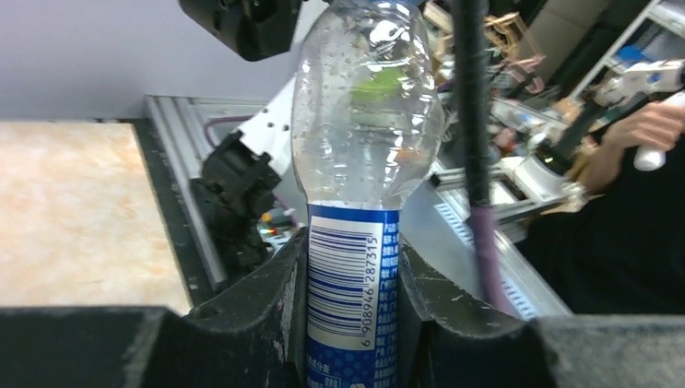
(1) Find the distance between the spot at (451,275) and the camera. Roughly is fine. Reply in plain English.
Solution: The spot at (451,275) appears at a camera distance of 68 cm.
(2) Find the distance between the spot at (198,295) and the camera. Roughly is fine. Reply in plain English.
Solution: The spot at (198,295) appears at a camera distance of 50 cm.
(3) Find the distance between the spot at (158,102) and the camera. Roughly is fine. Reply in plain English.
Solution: The spot at (158,102) appears at a camera distance of 71 cm.
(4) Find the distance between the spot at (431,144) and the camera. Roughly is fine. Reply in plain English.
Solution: The spot at (431,144) appears at a camera distance of 11 cm.
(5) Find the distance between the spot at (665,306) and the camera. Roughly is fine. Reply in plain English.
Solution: The spot at (665,306) appears at a camera distance of 78 cm.
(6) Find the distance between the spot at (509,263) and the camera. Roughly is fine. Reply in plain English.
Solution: The spot at (509,263) appears at a camera distance of 78 cm.
